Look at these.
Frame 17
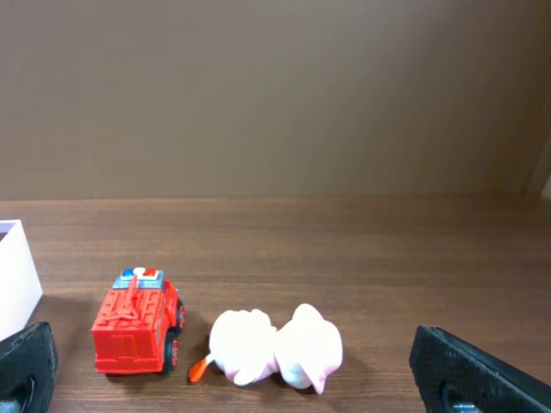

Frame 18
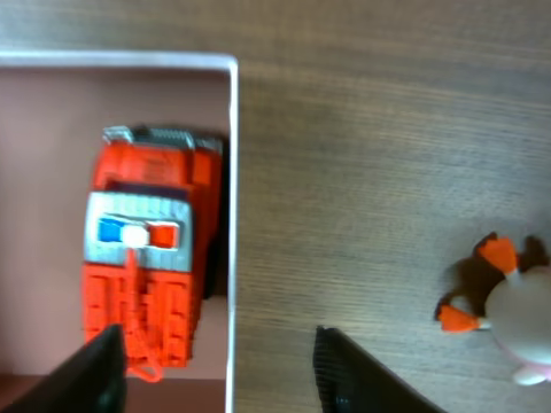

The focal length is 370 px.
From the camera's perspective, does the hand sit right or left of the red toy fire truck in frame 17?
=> right
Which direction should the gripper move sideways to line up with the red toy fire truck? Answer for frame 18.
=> left
